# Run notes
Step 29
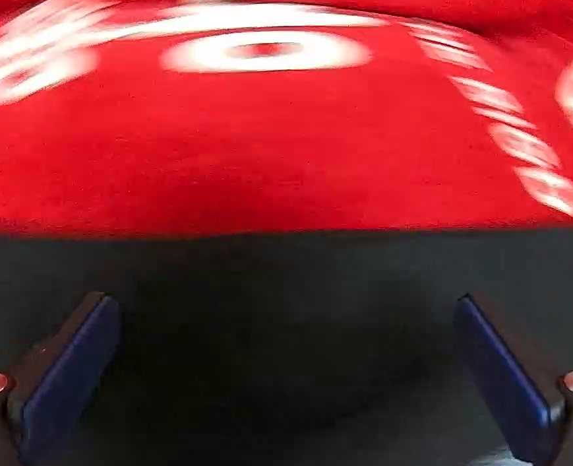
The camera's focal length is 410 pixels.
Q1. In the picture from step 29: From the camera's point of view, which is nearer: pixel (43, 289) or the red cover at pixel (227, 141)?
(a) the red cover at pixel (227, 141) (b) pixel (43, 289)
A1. b

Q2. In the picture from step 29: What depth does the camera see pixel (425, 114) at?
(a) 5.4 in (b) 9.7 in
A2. b

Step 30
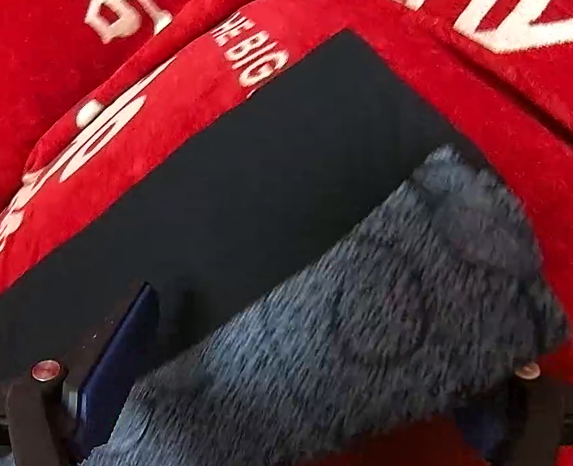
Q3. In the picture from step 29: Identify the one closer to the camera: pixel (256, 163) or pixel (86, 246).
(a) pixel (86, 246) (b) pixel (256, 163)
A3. a

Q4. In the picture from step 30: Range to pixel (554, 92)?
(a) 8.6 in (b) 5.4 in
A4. b

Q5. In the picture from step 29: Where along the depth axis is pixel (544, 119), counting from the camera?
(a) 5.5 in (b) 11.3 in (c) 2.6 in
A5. b

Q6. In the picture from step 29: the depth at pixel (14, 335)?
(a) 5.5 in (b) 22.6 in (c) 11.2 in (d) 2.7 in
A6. a

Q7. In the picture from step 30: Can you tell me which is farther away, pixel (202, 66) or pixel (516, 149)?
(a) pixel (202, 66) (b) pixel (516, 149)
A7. a

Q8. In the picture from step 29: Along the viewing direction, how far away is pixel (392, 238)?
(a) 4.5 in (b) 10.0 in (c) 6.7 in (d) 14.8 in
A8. c

